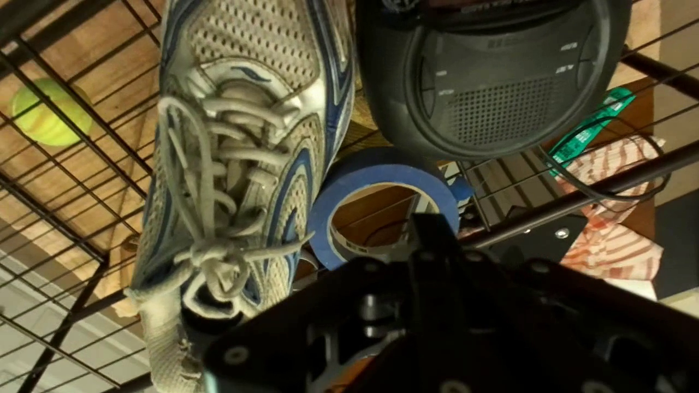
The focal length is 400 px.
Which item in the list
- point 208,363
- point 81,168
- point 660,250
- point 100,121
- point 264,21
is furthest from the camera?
point 660,250

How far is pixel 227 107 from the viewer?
0.605ft

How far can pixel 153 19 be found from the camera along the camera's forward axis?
425 mm

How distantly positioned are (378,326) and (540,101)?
0.500ft

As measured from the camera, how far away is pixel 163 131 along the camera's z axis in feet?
0.61

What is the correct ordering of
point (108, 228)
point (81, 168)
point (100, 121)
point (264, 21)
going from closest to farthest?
point (264, 21)
point (100, 121)
point (81, 168)
point (108, 228)

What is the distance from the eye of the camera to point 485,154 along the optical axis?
0.23 m

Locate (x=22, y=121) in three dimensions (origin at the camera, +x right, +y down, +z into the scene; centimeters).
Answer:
(-29.8, -7.0, 36.3)

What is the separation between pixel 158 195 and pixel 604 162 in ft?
2.29

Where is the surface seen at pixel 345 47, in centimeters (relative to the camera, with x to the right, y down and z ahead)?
(-0.3, -7.5, 19.9)

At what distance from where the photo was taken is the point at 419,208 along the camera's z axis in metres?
0.29

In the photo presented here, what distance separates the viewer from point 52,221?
64.1 centimetres

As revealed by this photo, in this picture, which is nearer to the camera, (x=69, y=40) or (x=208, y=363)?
(x=208, y=363)

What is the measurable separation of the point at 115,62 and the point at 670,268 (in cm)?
116.6

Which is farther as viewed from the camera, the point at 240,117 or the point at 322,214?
the point at 322,214

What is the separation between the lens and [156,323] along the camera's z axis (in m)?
0.21

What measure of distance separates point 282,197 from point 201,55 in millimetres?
80

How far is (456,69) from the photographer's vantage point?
19.3 cm

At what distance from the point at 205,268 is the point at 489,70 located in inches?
6.27

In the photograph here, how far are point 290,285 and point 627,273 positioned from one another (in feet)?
2.69

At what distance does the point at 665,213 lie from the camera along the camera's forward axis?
0.86 meters

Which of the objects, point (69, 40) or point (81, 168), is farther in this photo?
point (81, 168)

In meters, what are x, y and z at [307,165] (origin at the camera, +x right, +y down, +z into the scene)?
(-0.025, -0.018, 0.220)
